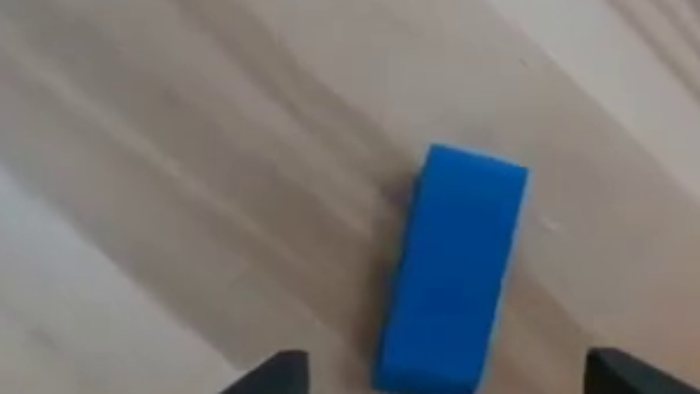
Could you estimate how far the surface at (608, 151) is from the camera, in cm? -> 15.3
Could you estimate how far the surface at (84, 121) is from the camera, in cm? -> 14.8
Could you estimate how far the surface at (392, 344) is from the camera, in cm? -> 14.3
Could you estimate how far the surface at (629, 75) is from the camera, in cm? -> 15.4
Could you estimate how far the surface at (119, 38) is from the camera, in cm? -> 14.9
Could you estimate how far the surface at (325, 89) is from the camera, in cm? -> 15.1
